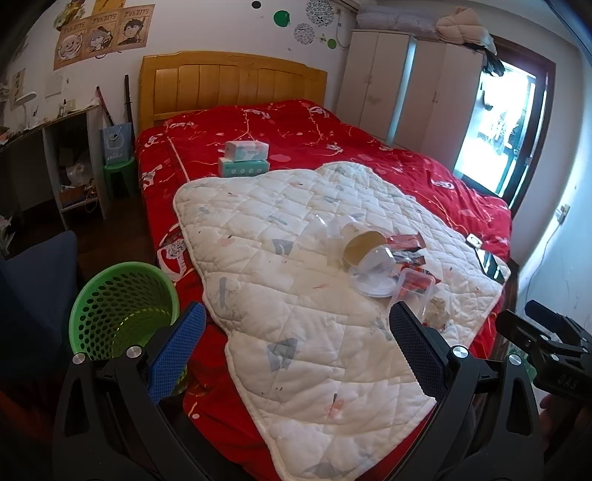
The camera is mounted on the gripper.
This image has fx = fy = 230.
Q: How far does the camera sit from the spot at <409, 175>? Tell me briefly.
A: The camera is 1.13 m from the spot at <409, 175>.
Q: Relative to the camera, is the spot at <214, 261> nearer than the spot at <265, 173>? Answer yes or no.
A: Yes
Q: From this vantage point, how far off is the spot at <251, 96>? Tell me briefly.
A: I'd say 1.64 m.
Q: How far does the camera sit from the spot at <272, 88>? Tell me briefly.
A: About 1.70 m from the camera.
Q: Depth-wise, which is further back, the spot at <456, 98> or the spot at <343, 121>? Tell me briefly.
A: Probably the spot at <343, 121>.
